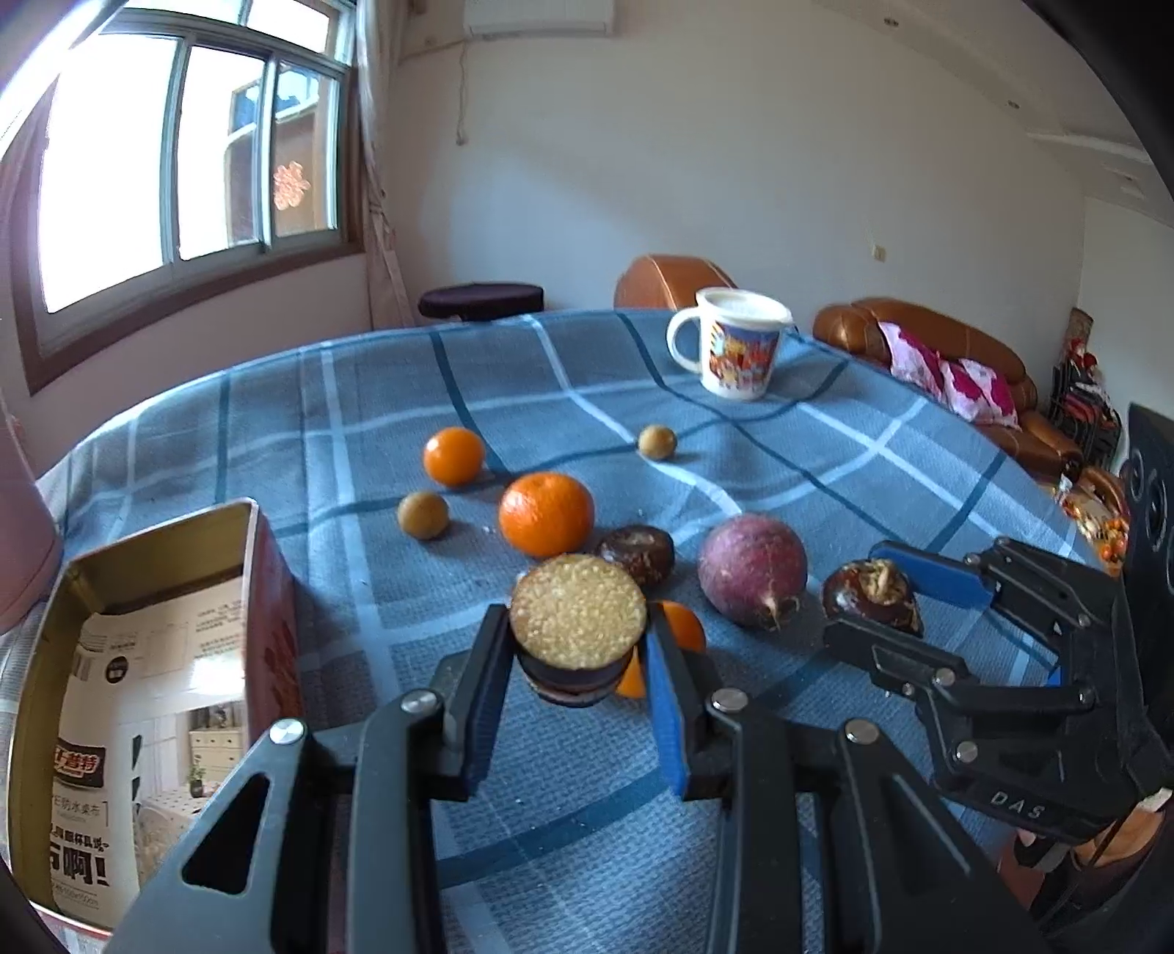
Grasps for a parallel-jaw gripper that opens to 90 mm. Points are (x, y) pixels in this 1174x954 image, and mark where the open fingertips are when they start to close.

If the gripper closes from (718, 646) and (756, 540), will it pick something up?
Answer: Yes

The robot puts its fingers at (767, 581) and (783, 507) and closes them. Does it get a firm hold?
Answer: No

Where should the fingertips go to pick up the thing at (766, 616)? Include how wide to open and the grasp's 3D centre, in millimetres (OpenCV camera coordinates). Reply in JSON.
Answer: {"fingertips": [[667, 556], [820, 619]], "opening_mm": 78, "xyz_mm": [77, 39, 189]}

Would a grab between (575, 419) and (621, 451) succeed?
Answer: No

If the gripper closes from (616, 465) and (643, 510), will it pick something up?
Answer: No

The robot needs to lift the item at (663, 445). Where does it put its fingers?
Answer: [[630, 433], [686, 470]]

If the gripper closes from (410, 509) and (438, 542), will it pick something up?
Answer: Yes

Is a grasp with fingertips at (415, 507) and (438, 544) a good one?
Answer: Yes

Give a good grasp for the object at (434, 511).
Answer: [[363, 542], [479, 499]]

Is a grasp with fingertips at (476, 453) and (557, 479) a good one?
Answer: No

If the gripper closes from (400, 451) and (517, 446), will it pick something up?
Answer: No

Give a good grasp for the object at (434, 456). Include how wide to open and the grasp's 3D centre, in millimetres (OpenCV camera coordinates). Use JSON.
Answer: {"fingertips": [[394, 470], [519, 461]], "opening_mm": 83, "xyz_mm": [-76, -24, 283]}

